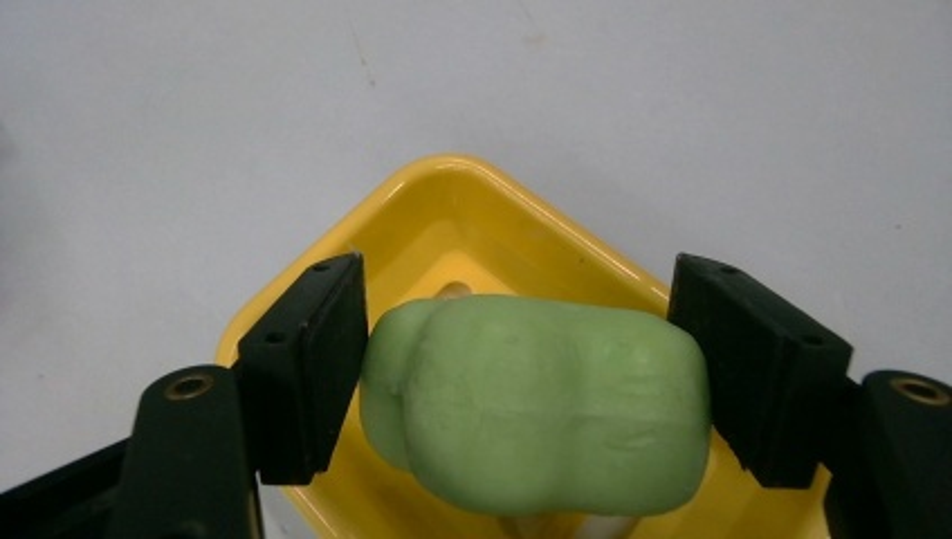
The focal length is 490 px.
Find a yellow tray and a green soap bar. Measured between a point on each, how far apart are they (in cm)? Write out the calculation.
Yellow tray: at (450, 230), depth ≈ 15.1 cm
Green soap bar: at (474, 412), depth ≈ 6.9 cm
Gap in the image plane ≈ 3.3 cm
Depth gap = 15.1 − 6.9 = 8.2 cm
Distance = √(gap in the image plane² + depth gap²) = √(3.3² + 8.2²) = 8.8 cm
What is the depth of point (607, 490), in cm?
7.1
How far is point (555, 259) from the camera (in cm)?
13.2
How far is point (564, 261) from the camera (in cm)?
13.0
